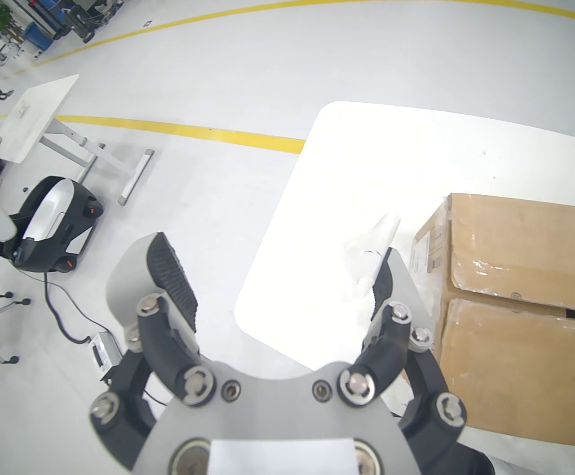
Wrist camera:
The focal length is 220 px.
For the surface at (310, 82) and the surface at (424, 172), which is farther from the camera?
the surface at (310, 82)
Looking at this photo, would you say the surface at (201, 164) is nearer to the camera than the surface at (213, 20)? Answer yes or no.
yes
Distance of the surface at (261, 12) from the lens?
approx. 6.0 feet
